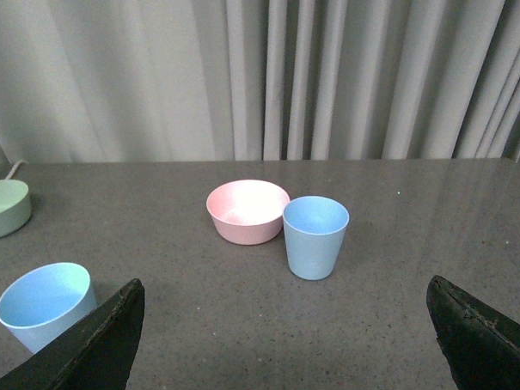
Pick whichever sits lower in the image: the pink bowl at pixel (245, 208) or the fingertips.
the fingertips
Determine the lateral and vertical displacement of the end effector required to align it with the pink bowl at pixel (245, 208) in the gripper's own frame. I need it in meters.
0.027 m to the left, then 0.202 m down
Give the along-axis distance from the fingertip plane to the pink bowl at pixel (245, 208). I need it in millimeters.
400 mm
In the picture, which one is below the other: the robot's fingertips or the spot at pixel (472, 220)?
the robot's fingertips
